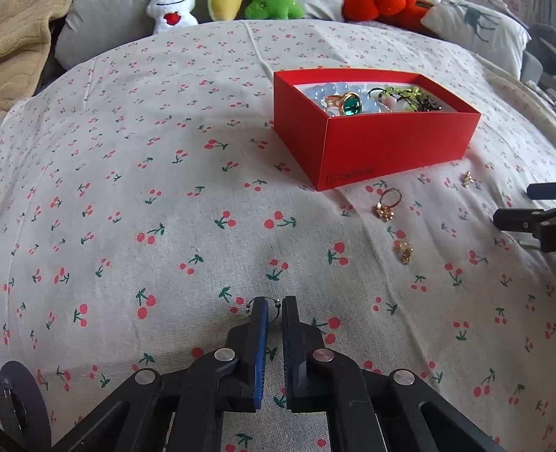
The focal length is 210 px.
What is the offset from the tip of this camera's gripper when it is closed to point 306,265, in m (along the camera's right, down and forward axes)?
(0.016, -0.017, 0.009)

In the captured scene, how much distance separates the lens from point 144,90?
0.277 metres

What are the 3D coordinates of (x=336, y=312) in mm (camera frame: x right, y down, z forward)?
(29, 40, 123)

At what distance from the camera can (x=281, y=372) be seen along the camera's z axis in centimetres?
10.5

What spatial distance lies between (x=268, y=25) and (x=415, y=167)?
419mm

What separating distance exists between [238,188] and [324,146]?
6.3cm

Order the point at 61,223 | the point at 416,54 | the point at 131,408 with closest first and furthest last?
the point at 131,408 → the point at 61,223 → the point at 416,54

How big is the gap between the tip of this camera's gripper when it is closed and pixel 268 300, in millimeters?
6

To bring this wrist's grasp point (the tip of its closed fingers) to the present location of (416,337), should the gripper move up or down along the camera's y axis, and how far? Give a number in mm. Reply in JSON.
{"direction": "down", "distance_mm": 19}

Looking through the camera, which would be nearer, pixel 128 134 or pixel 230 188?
pixel 230 188

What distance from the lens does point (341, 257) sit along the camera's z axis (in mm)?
142

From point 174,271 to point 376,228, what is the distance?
12.5cm

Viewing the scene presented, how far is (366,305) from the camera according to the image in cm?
12.4

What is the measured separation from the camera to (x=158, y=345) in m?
0.111

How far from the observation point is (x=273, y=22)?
0.381 metres

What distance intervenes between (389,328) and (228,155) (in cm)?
16.0

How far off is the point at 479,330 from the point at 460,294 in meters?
0.027

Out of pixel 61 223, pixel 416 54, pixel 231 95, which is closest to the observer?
pixel 61 223

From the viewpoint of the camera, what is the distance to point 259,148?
0.196 meters

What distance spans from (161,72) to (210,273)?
0.356 metres

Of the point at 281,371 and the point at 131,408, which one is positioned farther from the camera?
the point at 281,371

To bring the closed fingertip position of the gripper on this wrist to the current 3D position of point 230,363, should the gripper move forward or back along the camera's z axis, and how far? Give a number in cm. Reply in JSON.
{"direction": "back", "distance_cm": 6.0}

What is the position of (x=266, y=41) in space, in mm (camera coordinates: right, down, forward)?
(-22, -335, 355)

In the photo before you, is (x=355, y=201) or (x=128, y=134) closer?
(x=355, y=201)

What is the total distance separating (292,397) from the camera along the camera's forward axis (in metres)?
0.061

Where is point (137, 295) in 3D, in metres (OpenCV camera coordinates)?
(-0.079, 0.034, 0.125)

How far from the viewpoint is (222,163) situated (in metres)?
0.182
